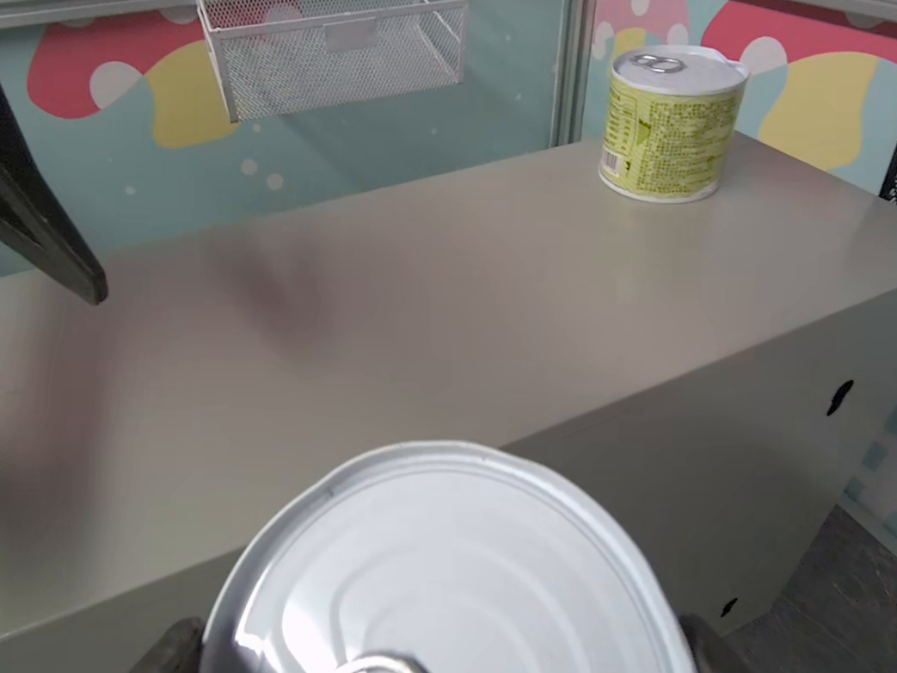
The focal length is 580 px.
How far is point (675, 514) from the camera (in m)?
0.314
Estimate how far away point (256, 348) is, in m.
0.261
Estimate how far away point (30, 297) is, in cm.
29.5
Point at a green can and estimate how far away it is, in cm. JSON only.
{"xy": [678, 85], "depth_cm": 31.5}
